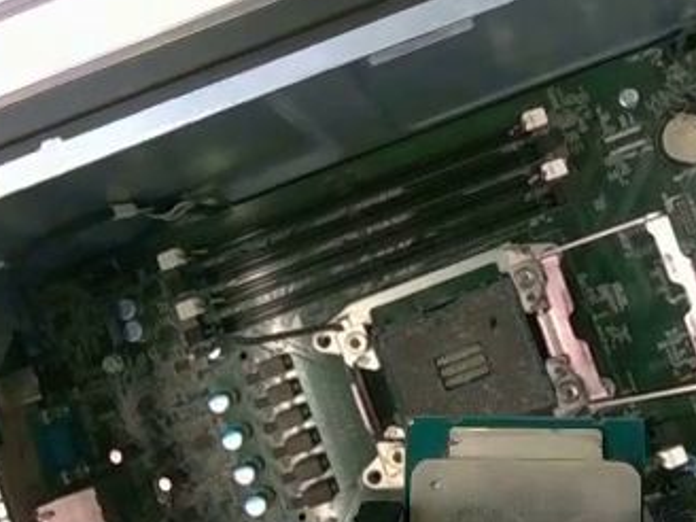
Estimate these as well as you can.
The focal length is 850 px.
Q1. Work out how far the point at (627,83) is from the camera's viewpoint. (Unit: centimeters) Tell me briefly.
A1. 31.8 cm.

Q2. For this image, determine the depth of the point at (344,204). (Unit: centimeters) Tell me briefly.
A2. I'd estimate 33.4 cm.

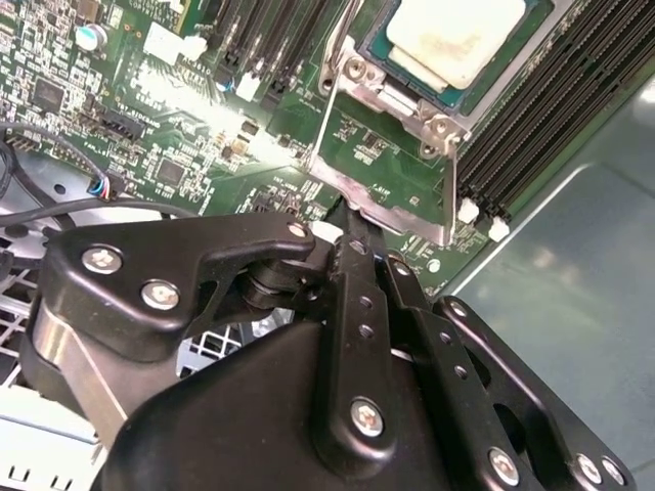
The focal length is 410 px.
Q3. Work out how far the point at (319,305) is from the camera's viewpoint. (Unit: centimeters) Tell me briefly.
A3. 10.0 cm.

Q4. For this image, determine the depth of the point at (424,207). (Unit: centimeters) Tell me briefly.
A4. I'd estimate 21.0 cm.

